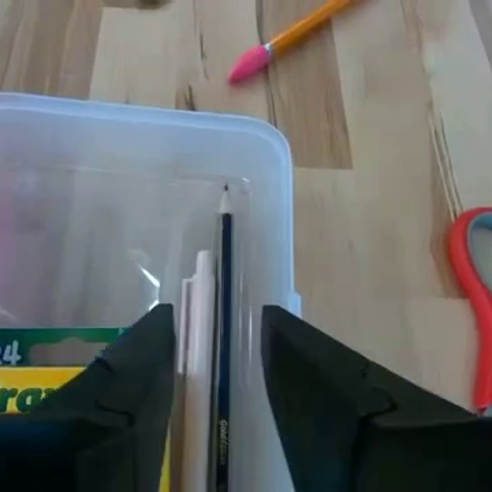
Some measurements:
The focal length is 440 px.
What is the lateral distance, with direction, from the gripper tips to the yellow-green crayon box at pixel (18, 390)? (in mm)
I'd say 60mm left.

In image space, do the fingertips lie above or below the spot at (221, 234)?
In the picture, the fingertips are below the spot at (221, 234).

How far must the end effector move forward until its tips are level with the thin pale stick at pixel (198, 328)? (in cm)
Around 5.6cm forward.

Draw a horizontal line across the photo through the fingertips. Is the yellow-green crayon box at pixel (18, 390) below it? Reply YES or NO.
YES.

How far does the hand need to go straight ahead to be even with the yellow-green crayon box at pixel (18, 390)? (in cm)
That'd be 1.3cm.

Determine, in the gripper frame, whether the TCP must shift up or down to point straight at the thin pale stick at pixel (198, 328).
You'd move down.

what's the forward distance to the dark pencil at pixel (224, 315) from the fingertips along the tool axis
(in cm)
About 6.0cm along the axis.

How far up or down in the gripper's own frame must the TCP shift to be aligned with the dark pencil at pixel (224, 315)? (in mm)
Move the gripper 29mm down.

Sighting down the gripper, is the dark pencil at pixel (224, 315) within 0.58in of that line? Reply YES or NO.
NO

